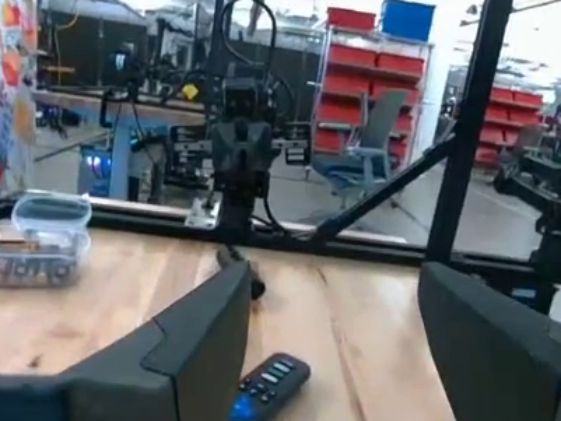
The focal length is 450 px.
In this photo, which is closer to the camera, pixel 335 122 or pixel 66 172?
pixel 66 172

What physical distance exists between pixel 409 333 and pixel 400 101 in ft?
6.178

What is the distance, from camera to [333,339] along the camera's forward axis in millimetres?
507

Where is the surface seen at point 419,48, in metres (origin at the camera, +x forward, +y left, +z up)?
(3.796, -1.183, 1.387)

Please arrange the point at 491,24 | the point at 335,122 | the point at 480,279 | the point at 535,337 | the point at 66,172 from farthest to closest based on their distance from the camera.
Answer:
the point at 335,122 → the point at 66,172 → the point at 480,279 → the point at 491,24 → the point at 535,337

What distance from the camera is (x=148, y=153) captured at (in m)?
2.325

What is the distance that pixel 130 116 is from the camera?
6.642ft

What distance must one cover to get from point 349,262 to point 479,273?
247 mm

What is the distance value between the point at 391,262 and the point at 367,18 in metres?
3.440

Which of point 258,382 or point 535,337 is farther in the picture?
point 258,382

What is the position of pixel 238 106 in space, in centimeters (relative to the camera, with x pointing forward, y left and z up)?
(60.3, 5.6, 13.8)

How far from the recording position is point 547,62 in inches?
167.90

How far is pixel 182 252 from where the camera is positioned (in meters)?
0.694

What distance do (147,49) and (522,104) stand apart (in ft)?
12.199

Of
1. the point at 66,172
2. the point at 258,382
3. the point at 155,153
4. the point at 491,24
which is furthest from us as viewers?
the point at 66,172

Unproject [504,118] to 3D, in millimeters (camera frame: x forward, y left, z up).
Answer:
(4255, -2154, 890)

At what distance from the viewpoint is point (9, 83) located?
8.566 feet

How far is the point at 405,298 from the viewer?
2.123 feet

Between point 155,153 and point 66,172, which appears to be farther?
point 66,172

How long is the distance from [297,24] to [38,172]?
2.373m

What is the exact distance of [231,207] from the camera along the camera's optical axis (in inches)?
29.60

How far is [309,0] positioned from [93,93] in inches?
105.82

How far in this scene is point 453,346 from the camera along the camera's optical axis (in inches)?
3.41
